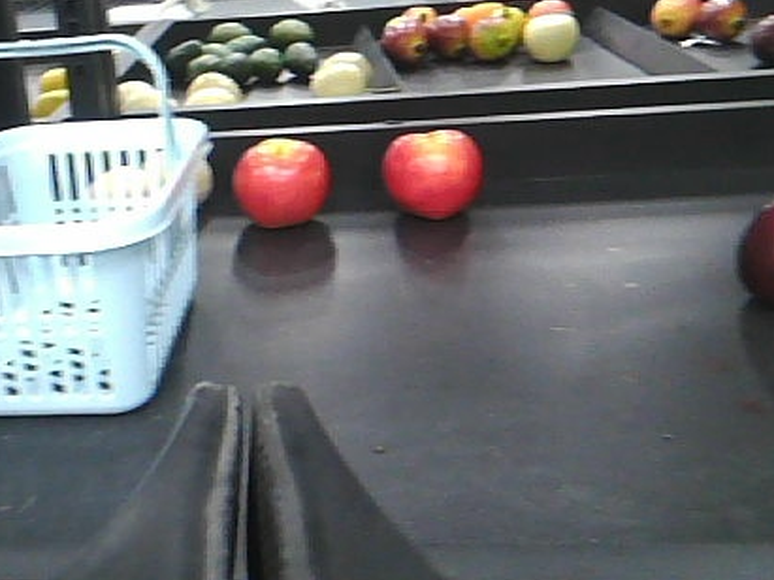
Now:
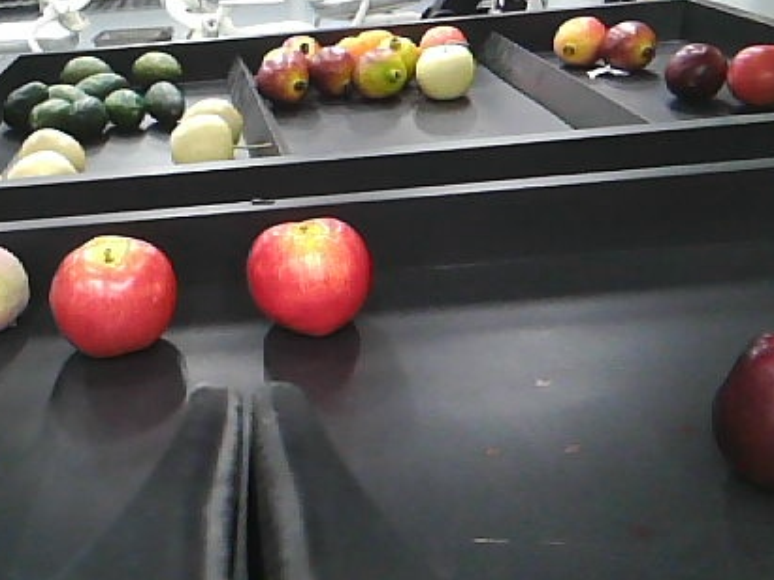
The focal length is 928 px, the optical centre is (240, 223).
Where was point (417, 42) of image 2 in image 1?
[525, 12]
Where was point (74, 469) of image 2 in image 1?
[260, 288]
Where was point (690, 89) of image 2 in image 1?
[772, 54]
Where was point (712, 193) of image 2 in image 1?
[770, 123]
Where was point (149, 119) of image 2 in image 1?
[287, 74]
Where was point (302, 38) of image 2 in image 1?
[421, 9]
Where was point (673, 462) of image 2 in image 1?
[707, 293]
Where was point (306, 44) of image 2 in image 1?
[424, 13]
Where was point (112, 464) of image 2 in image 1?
[287, 286]
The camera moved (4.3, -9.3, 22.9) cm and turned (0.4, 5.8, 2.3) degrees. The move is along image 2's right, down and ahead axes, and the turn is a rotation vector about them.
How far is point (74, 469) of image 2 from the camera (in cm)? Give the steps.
In image 1: (260, 288)
Lens distortion: small
With the camera's turn undone = (260, 288) rotated by (-0.4, -5.8, -2.3) degrees = (169, 296)
Shift in y = 296 - 469 = -173 px
Pixels from centre = 296 - 223 = 73 px
Depth = (focal length * move down - pixels from centre * move ahead) / shift = (928 * (-9.3) - 73 * 22.9) / (-173) = (-8630.4 - 1671.7) / (-173) = -10302.1 / (-173) = 59.5 cm
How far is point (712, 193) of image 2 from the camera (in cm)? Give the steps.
In image 1: (770, 123)
Lens distortion: small
With the camera's turn undone = (770, 123) rotated by (-0.4, -5.8, -2.3) degrees = (648, 116)
Shift in y = 116 - 193 = -77 px
Pixels from centre = 116 - 223 = -107 px
Depth = (focal length * move down - pixels from centre * move ahead) / shift = (928 * (-9.3) - (-107) * 22.9) / (-77) = (-8630.4 - (-2450.3)) / (-77) = -6180.1 / (-77) = 80.3 cm
